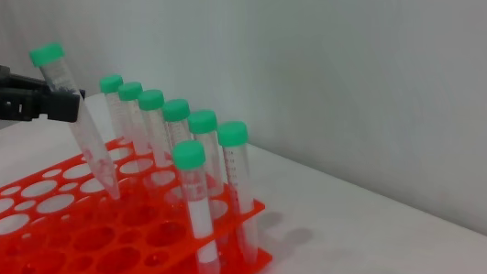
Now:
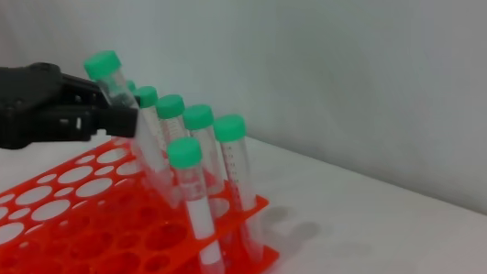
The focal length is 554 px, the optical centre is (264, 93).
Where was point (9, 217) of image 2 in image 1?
[15, 208]
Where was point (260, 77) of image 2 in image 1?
[262, 85]
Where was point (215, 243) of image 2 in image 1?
[212, 243]
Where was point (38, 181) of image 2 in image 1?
[43, 175]
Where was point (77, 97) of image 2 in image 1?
moved
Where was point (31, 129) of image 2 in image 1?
moved
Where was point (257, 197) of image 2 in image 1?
[254, 201]
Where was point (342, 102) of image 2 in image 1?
[341, 114]
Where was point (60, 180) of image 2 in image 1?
[65, 175]
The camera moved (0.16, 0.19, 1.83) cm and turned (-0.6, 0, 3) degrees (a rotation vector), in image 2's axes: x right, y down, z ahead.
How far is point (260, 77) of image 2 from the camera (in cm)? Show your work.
Match in image 1: (262, 85)
Lens distortion: small
Corrected for the turn = (262, 85) rotated by (0.6, 0, -3) degrees = (261, 79)
Parallax in y = 79 - 77 = 2 px, too small to triangulate
Depth by eye ~ 56.8 cm
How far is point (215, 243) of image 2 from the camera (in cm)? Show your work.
Match in image 1: (212, 243)
Lens distortion: small
Corrected for the turn = (212, 243) rotated by (0.6, 0, -3) degrees = (220, 239)
Parallax in x = 220 - 215 = 5 px, too small to triangulate
Depth by eye ~ 36.5 cm
